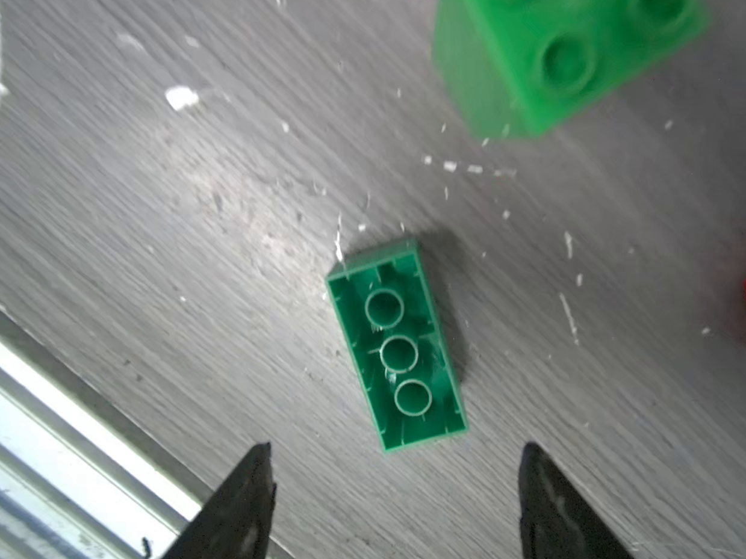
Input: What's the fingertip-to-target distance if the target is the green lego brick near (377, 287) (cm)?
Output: 5.3 centimetres
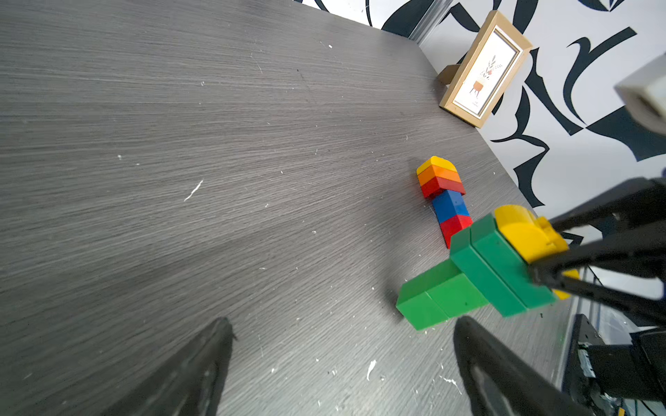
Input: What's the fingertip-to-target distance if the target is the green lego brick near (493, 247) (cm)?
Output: 13.1 centimetres
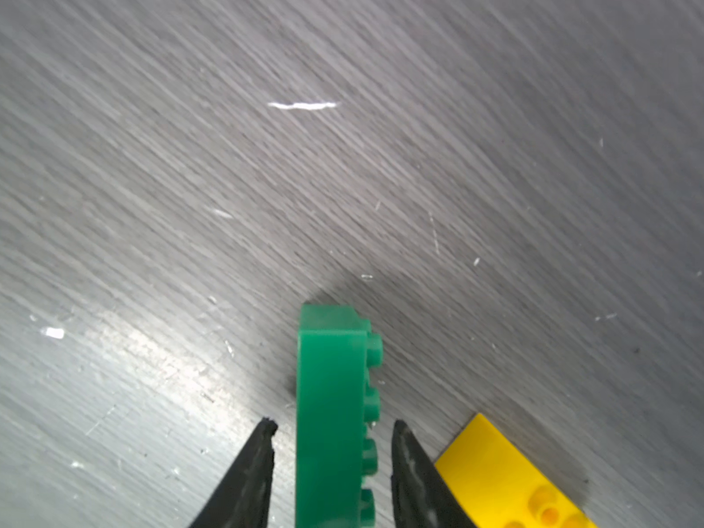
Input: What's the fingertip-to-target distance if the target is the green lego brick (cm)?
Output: 2.7 centimetres
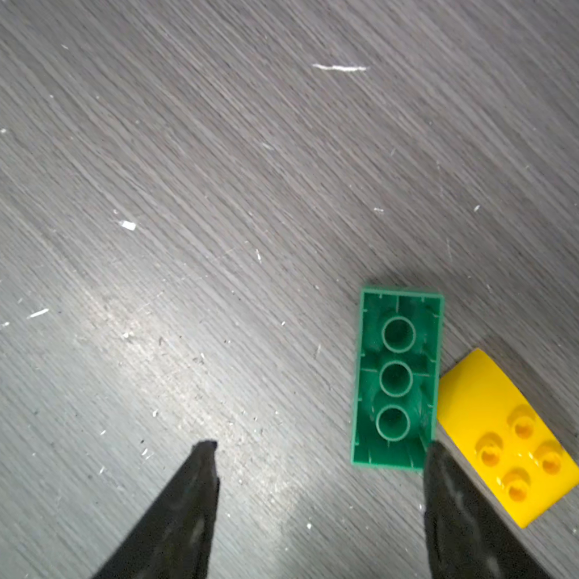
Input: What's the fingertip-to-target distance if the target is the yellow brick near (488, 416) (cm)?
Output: 8.3 centimetres
